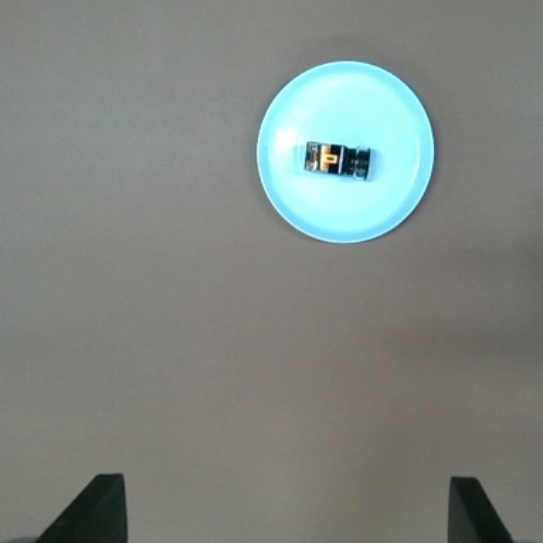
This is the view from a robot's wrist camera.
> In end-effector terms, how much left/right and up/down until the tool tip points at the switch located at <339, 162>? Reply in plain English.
0.027 m to the right and 0.166 m up in the end effector's frame.
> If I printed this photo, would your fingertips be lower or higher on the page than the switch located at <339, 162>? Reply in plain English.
The fingertips are lower in the photo.
